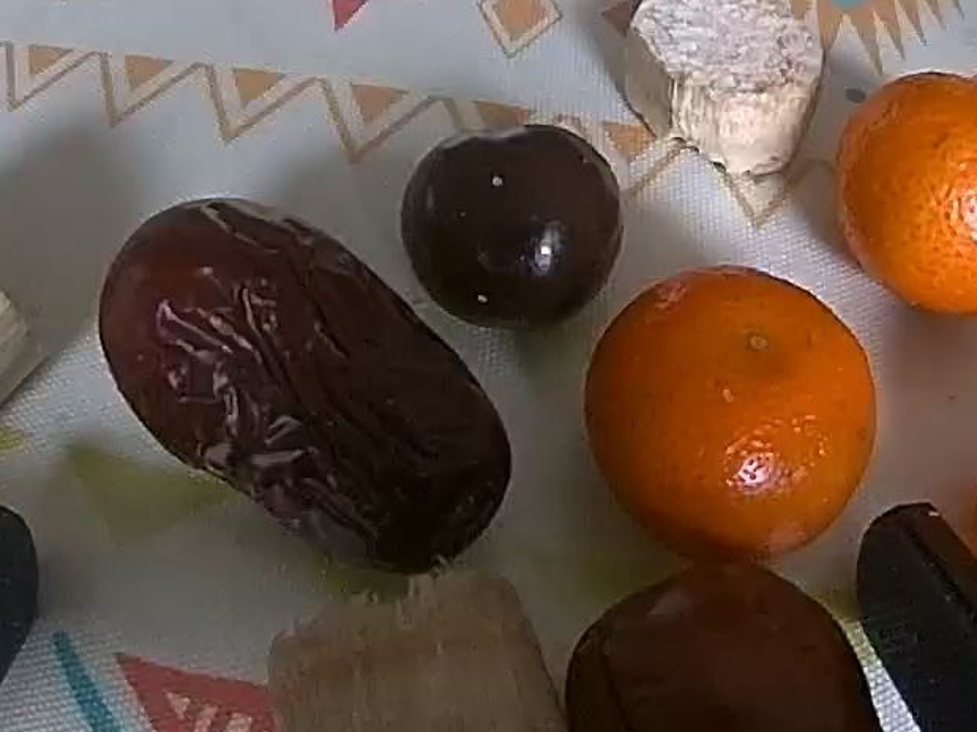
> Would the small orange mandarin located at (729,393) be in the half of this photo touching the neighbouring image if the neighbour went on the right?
Yes.
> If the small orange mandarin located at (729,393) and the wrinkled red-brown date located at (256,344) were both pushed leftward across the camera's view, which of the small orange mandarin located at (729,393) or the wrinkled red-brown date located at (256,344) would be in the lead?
The wrinkled red-brown date.
